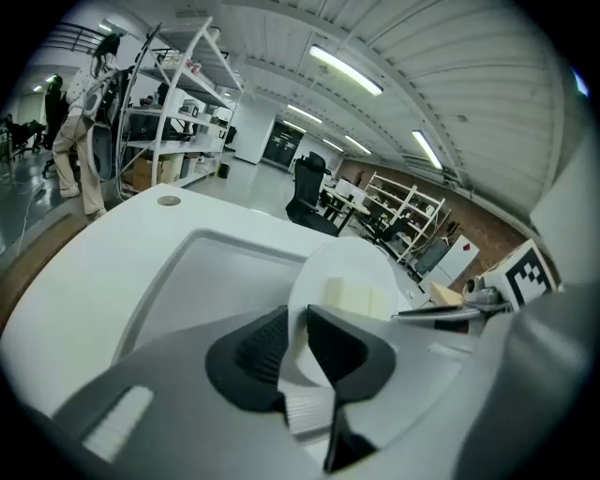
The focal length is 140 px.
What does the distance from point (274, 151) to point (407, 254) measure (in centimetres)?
615.5

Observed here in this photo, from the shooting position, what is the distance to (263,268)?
0.21 m

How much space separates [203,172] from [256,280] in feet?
8.60

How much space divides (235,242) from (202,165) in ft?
8.03

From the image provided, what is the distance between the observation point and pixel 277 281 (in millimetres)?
202

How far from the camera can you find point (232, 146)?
482.4 cm

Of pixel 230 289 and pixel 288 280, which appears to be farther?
pixel 288 280

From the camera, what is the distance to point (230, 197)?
219.2 cm

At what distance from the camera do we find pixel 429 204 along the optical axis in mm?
2864

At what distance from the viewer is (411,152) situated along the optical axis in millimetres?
3025

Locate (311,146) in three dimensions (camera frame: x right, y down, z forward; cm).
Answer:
(53.5, -385.1, 533.8)

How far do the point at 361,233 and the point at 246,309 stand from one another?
4.13m

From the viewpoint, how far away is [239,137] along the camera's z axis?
4.64 meters

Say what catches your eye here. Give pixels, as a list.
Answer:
- plate [349,266]
- food [352,298]

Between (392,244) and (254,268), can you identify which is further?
(392,244)

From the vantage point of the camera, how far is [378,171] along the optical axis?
4.78 m

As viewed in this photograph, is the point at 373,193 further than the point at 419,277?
Yes

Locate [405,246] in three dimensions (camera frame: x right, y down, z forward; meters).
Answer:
(2.861, 0.213, 3.286)
